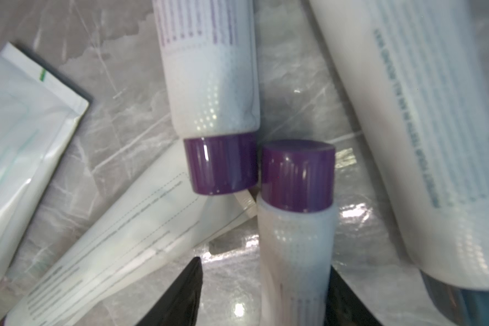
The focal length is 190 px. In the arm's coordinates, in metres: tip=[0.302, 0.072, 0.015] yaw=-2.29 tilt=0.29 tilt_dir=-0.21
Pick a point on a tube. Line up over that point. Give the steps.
Tube: at (206, 33)
Where the gripper would land: (261, 260)
Offset right in the image ≈ -0.016 m
Offset up in the image ≈ 0.095 m
Image right, in the arm's axes = (cos(yaw), sin(yaw)) = (cos(-2.29), sin(-2.29)) = (-0.659, -0.752)
Image up, in the arm's axes = (-sin(yaw), cos(yaw)) = (0.752, -0.659)
Move = offset right × image right + offset up × image up = -0.016 × (-0.659, -0.752) + 0.095 × (0.752, -0.659) = (0.082, -0.051) m
Target = tip + move = (0.302, 0.072) + (0.082, -0.051) = (0.384, 0.021) m
Distance to move = √(0.082² + (-0.051)²) = 0.097 m
Lined up before moving (within 0.02 m)? 0.097 ≥ 0.02, so no
